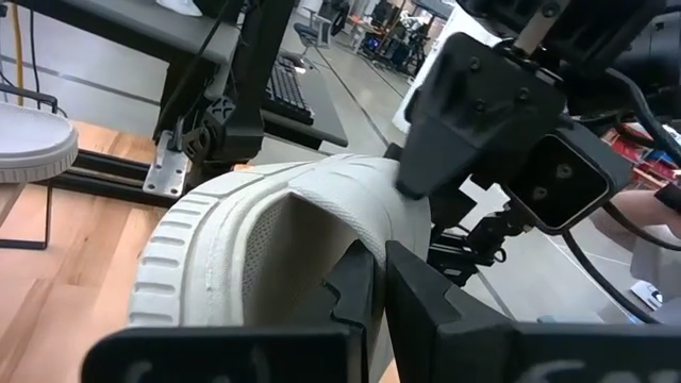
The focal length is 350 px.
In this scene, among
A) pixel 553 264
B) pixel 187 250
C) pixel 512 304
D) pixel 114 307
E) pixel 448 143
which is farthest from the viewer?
pixel 553 264

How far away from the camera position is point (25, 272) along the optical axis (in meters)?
0.347

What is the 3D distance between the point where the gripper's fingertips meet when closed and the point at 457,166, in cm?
6.4

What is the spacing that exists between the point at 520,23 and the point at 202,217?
0.155 metres

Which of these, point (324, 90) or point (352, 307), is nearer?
point (352, 307)

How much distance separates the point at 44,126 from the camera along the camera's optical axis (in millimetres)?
267

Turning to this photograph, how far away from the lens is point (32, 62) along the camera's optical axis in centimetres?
93.5

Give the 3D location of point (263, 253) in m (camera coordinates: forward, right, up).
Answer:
(0.110, -0.026, -0.019)

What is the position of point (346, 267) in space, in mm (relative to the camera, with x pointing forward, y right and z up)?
(83, 1, -18)

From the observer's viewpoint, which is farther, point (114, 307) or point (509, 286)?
point (509, 286)

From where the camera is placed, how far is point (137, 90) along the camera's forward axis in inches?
97.32

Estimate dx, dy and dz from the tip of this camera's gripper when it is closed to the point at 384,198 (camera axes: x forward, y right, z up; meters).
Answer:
(0.022, 0.005, 0.018)

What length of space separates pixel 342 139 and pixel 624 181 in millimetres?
738

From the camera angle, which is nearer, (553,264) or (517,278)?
(517,278)

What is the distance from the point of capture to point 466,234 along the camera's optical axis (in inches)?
32.75

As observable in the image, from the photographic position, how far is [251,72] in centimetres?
41.9

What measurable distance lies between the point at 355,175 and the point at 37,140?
10.30 inches

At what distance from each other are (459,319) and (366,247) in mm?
42

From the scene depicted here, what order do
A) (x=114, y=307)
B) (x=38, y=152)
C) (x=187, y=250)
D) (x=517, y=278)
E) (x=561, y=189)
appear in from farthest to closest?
1. (x=517, y=278)
2. (x=114, y=307)
3. (x=38, y=152)
4. (x=561, y=189)
5. (x=187, y=250)

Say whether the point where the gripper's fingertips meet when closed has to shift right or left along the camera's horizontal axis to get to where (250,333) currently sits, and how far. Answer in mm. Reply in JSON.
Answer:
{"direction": "left", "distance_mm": 19}

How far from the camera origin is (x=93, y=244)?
405 mm

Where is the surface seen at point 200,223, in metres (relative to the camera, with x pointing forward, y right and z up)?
(0.097, -0.040, -0.008)

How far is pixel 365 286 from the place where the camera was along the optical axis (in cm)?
7.3

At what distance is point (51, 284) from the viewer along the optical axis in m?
0.349

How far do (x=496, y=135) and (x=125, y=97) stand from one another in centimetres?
275.4

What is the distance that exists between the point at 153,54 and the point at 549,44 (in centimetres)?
74.9

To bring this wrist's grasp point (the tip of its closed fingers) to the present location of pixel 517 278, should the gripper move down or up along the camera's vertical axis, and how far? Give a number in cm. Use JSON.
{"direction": "down", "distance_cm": 65.6}
